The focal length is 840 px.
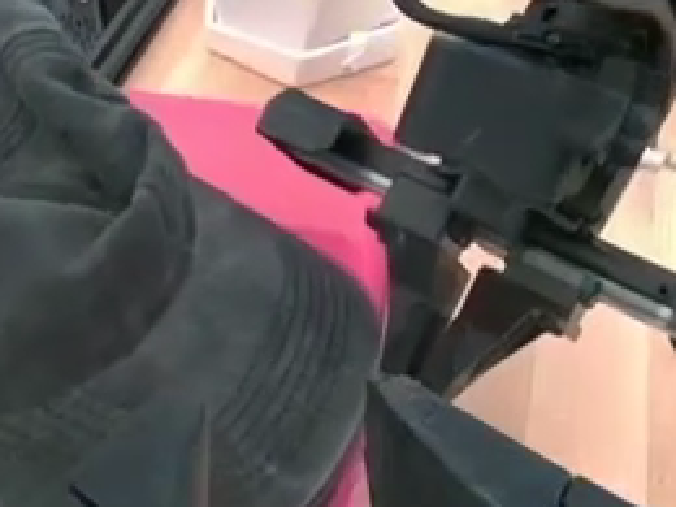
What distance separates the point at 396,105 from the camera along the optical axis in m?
0.496

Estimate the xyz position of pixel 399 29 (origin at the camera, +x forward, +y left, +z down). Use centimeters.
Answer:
(51.2, -3.4, -13.3)

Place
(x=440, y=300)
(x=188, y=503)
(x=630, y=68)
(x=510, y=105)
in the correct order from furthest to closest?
(x=440, y=300), (x=630, y=68), (x=510, y=105), (x=188, y=503)

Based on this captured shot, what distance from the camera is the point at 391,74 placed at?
0.516 metres

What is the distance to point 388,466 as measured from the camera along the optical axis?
0.315ft

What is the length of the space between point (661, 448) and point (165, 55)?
0.348 m

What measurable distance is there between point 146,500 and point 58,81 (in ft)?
0.704

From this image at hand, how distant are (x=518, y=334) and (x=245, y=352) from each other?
0.091 meters

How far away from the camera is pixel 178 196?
0.825 feet

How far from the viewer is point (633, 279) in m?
0.269

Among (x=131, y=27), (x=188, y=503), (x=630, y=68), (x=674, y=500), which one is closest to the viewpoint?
(x=188, y=503)

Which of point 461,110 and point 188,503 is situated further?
point 461,110

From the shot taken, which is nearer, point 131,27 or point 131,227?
point 131,227

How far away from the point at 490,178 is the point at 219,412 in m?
0.104

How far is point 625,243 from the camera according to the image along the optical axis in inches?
17.25

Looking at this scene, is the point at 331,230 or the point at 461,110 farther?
the point at 331,230

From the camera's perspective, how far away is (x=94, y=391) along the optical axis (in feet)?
0.790

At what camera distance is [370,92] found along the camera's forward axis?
50.4cm

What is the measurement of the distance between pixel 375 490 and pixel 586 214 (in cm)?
19.2

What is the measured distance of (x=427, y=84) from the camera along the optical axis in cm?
24.2

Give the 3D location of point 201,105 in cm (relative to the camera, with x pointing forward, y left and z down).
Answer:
(38.0, 6.3, -6.8)

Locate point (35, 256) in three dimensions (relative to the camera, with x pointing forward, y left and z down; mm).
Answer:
(224, 84, 1)

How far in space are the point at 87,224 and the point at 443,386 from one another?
0.131m
